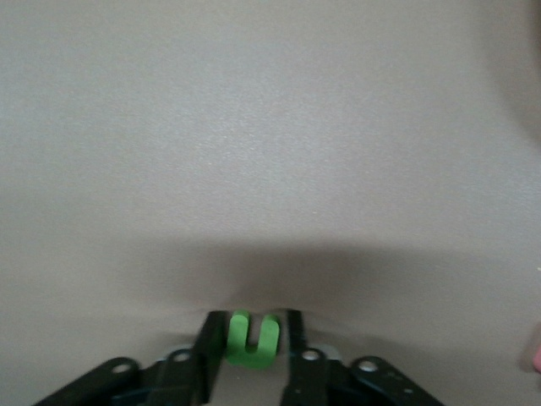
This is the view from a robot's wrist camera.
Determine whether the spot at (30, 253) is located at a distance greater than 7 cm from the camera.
yes

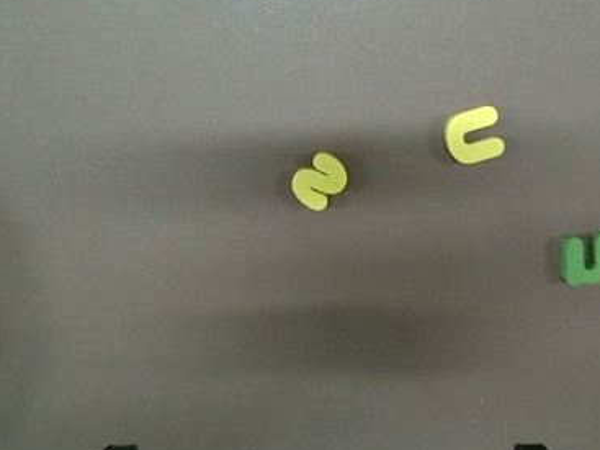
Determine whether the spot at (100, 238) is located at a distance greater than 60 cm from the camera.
no

